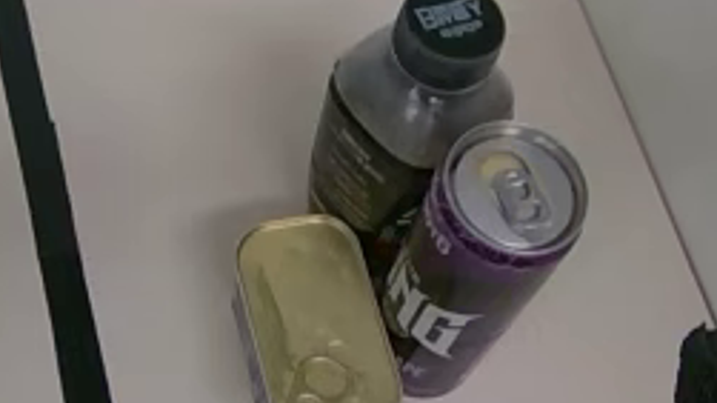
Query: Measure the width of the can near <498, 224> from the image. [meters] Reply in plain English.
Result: I'd say 0.051 m.
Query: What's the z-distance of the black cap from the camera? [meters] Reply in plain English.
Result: Looks like 0.410 m.
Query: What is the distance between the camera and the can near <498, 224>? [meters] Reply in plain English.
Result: It's 0.398 m away.
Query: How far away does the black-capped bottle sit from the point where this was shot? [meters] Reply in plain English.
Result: Somewhere near 0.420 m.
